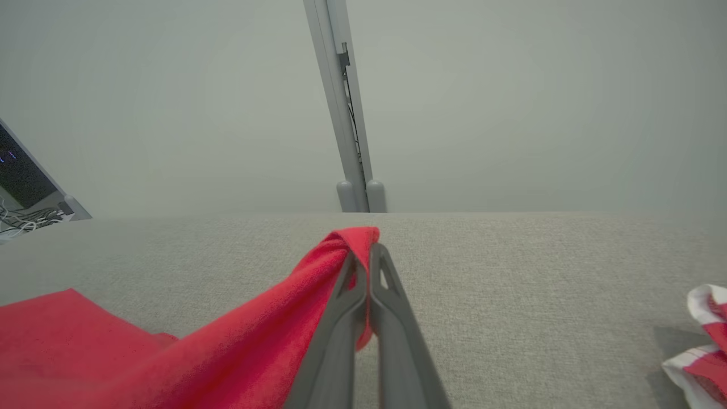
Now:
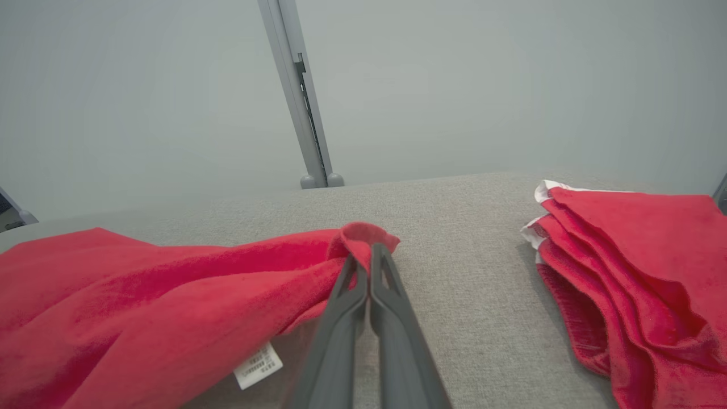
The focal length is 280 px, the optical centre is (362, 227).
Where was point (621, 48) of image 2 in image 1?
out of view
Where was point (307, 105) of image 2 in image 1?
[349, 103]
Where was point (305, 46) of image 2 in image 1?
[351, 36]
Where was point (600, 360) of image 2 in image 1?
out of view
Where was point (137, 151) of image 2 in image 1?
[170, 145]
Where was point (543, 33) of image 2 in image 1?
[657, 25]
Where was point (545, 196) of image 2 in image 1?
[710, 314]
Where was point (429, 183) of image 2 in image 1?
[500, 228]
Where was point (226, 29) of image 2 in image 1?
[262, 14]
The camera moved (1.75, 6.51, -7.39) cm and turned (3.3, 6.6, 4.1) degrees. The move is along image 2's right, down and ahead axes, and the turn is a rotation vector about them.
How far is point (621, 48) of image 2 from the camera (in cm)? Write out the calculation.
In image 1: out of view, so can't triangulate
Depth by eye: about 49.0 cm
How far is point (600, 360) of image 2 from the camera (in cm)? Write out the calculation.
In image 1: out of view, so can't triangulate
Depth by eye: about 13.5 cm
